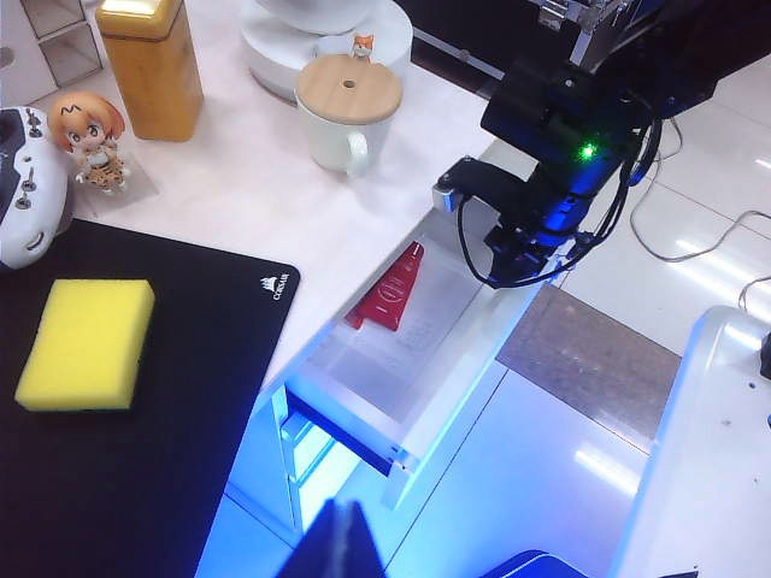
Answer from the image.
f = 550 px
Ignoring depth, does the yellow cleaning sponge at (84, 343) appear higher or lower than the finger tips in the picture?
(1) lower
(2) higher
(2)
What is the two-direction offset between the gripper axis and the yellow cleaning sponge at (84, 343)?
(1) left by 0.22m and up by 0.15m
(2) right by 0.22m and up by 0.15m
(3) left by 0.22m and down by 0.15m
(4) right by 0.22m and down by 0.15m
(3)
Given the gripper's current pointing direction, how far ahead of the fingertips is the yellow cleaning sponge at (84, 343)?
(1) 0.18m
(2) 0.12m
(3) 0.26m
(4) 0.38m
(3)
